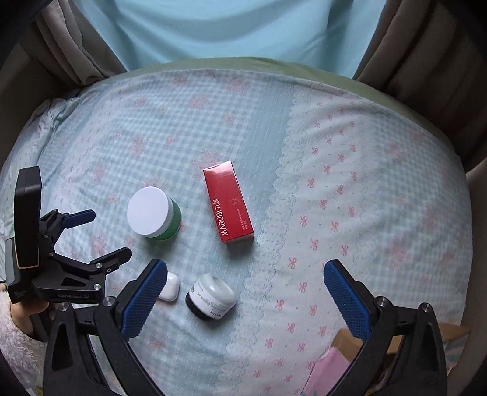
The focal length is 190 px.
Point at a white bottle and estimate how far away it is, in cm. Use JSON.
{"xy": [210, 297], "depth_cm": 19.6}
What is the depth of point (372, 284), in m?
0.216
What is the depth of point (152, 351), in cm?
21.1
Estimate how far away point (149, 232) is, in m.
0.221
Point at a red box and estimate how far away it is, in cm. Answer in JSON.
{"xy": [232, 219], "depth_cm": 22.9}
